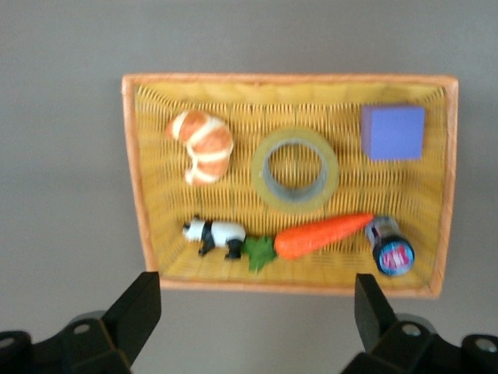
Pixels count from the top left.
If this image were projected onto a thin translucent screen, which side of the croissant at (203, 134) would the tape at (288, 200) seem to be on, left or right, to someone standing beside the projector?
=> right
Could the gripper sweep through the whole right half of the photo and hit the purple block at (391, 129)?
=> yes
Suppose the image is mirrored so that its top and bottom trade places. Is the yellow tray at (411, 191) then on the right or left side?
=> right
From the camera's view, the croissant at (203, 134) is not on which side of the purple block at (391, 129): right or left?
=> right
